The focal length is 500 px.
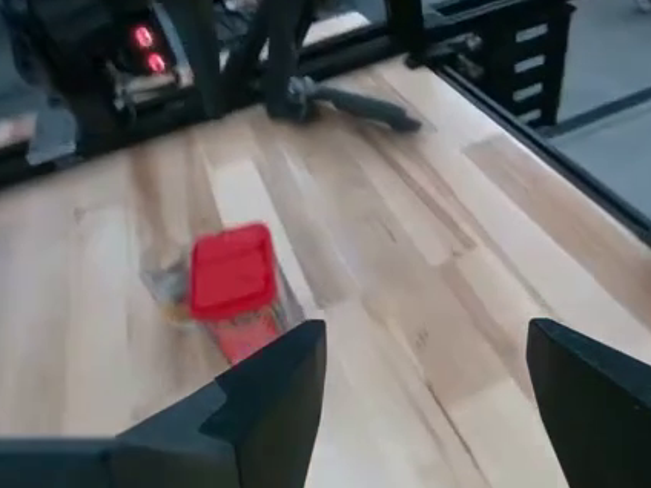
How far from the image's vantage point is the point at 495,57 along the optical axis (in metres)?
0.637

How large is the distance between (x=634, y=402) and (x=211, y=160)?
510mm

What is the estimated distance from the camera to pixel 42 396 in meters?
0.361

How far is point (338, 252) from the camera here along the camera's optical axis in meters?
0.393

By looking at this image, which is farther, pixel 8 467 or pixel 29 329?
pixel 29 329

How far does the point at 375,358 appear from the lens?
31.5 centimetres

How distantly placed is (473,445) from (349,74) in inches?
18.48

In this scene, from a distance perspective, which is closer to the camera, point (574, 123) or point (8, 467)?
point (8, 467)

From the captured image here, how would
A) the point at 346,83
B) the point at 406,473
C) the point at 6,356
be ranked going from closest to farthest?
the point at 406,473
the point at 6,356
the point at 346,83

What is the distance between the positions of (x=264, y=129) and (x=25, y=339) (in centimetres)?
29.7

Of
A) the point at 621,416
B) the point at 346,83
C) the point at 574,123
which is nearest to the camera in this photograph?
the point at 621,416

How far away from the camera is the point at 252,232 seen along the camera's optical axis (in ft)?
0.991

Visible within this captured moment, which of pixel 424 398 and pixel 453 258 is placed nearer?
pixel 424 398

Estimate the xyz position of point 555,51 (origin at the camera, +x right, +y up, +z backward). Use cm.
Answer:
(31.4, 26.4, -65.1)

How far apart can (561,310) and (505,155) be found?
0.572ft

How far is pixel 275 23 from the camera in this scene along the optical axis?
0.867ft

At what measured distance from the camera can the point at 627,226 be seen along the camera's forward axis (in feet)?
1.112

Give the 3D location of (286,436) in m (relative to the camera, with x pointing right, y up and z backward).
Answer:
(-0.006, -0.030, -0.079)

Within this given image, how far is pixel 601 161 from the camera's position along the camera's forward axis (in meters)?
1.504

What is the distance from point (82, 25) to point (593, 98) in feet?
5.929

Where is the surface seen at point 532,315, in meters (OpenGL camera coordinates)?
(0.134, -0.046, -0.307)

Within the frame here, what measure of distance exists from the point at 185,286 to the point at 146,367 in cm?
6.6

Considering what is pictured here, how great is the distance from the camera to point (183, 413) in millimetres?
67
